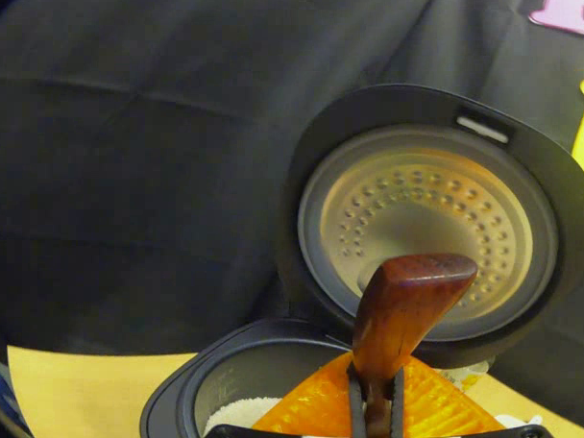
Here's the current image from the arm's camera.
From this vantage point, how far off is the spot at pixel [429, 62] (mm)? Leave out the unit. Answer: 797
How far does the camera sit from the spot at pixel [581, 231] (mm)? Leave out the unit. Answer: 124
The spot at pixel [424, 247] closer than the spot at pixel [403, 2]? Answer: Yes
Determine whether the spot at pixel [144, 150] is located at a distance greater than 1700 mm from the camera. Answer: No
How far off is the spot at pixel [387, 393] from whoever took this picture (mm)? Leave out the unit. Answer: 99
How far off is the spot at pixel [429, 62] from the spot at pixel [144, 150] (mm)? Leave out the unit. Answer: 898
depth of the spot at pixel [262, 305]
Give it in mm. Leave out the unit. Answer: 1040
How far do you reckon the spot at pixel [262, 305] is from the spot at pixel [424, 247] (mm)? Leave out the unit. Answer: 912
